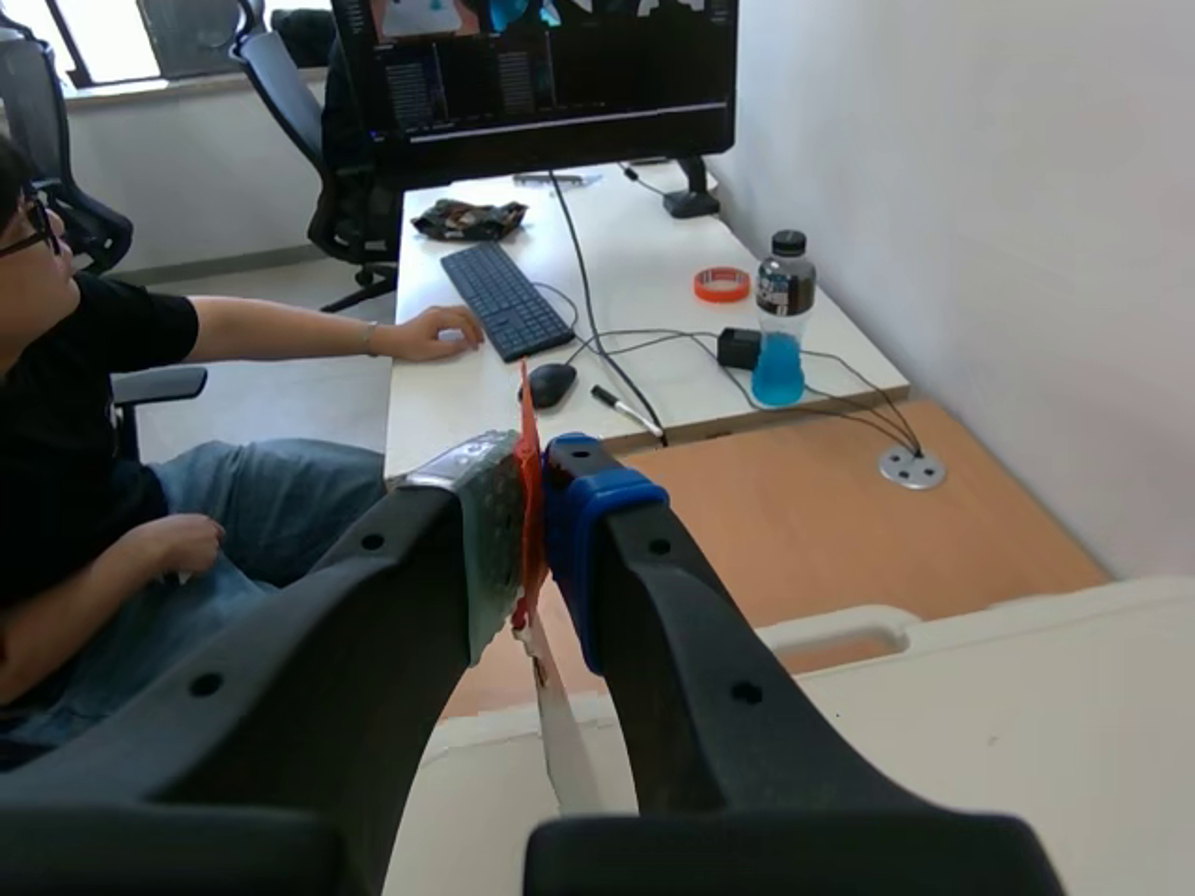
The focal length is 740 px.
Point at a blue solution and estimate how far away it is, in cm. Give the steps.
Pixel: (777, 381)
Endpoints: (778, 333), (778, 406)
Apparent size = 406 - 333 = 73 px
Actual size ≈ 9.5 cm
Depth = focal length * actual size / apparent size = 740 * 9.5 / 73 = 96.3 cm
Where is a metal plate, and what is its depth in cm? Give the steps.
Pixel: (919, 475)
Endpoints: (879, 461), (944, 477)
Apparent size = sqrt((944 - 879)^2 + (477 - 461)^2) = 67 px
Actual size ≈ 7.4 cm
Depth = focal length * actual size / apparent size = 740 * 7.4 / 67 = 81.7 cm
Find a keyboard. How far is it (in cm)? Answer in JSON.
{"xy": [516, 316], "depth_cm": 117.0}
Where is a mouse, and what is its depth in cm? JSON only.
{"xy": [553, 381], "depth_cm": 100.5}
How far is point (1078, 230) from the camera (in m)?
0.678
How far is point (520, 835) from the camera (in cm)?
35.4
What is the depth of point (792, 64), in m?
1.179
